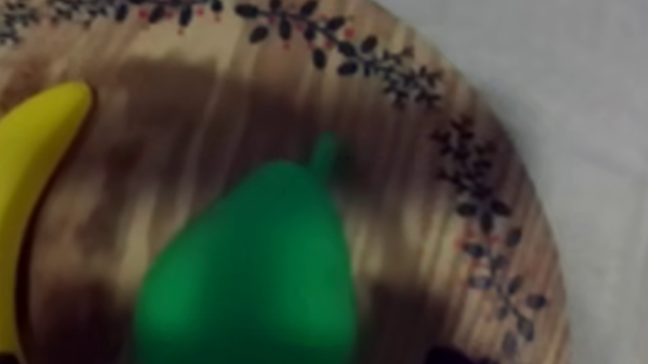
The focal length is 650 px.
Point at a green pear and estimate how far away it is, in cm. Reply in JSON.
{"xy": [247, 300], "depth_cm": 16.8}
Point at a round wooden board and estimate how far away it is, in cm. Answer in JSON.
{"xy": [235, 55], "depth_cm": 21.8}
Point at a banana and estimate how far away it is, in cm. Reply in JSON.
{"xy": [15, 154], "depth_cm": 19.7}
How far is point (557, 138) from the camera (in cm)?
21.6
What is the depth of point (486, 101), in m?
0.219
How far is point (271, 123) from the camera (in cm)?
21.7
